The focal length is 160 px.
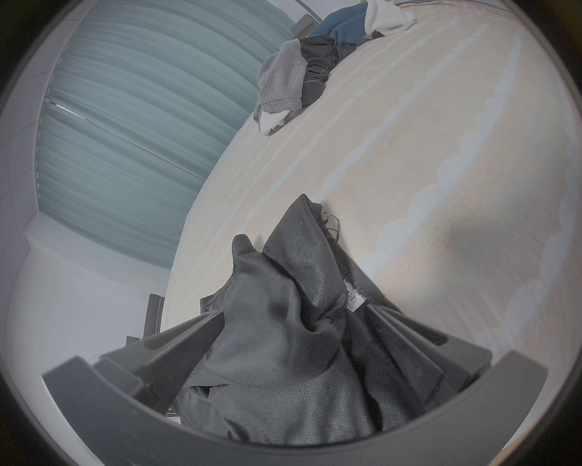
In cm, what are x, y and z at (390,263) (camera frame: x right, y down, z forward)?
(5.8, 1.7, 8.1)

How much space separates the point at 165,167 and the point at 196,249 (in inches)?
57.52

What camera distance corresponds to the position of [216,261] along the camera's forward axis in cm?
28.0

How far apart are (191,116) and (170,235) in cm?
154.0

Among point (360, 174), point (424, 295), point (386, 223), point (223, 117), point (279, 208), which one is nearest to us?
point (424, 295)

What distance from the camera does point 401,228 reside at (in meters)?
0.082

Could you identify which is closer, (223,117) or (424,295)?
(424,295)

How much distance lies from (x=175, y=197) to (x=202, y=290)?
1779 mm

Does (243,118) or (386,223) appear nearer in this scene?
(386,223)

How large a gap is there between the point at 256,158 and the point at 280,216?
8.76 inches

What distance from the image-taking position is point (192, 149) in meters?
1.260

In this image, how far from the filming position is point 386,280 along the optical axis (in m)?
0.079

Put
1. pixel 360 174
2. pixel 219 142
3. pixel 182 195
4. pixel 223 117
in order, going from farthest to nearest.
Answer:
pixel 182 195 > pixel 219 142 > pixel 223 117 > pixel 360 174

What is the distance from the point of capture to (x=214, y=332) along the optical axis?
78 mm

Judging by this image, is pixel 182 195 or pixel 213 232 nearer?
pixel 213 232

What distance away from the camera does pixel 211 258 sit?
312 mm

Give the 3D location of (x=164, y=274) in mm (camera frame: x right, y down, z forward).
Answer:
(-2052, 663, 2089)

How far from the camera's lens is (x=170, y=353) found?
4.3 centimetres

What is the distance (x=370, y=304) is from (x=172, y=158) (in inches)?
73.53

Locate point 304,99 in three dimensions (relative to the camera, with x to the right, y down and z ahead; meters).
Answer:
(0.026, -0.248, 0.238)

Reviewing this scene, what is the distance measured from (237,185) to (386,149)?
0.324m

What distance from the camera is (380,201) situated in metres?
0.098

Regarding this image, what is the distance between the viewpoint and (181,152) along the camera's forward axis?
4.078 feet
